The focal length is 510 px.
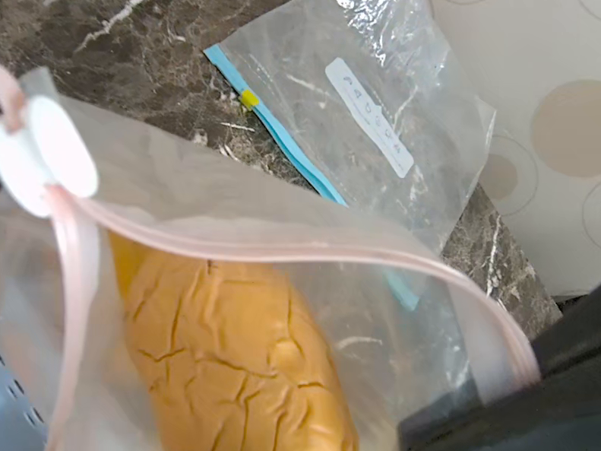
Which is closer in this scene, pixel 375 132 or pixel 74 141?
pixel 74 141

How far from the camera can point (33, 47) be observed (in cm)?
32.4

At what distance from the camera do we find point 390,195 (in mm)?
490

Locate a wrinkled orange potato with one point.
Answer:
(244,404)

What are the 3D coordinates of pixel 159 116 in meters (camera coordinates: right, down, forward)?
(-0.101, -0.072, 0.365)

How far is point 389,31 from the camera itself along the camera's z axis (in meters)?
0.543

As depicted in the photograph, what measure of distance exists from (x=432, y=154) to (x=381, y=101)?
74 millimetres

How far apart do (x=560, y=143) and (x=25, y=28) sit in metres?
0.553

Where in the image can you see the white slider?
(42,165)

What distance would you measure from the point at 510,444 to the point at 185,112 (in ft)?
1.073

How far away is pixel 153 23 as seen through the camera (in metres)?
0.390

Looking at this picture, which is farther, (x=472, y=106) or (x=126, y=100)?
(x=472, y=106)

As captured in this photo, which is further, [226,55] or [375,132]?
[375,132]

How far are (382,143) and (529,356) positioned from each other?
414 millimetres

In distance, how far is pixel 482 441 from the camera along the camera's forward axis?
0.106 metres

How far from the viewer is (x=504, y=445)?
0.341 ft

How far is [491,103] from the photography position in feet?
2.067

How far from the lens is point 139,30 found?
1.243 ft

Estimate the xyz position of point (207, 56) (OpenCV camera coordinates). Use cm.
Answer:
(-7.5, -12.6, 41.1)
